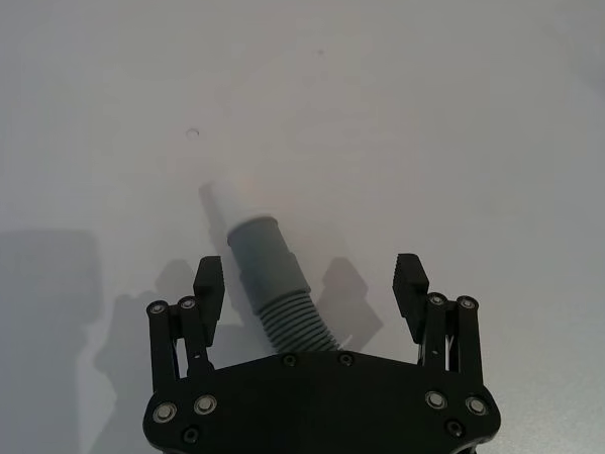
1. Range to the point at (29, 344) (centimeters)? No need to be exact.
18cm
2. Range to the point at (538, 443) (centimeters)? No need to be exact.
17cm
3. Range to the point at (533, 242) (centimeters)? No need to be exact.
21cm
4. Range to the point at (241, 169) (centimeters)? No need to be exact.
22cm
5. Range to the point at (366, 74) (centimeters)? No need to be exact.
24cm
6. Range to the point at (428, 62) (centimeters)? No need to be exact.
24cm
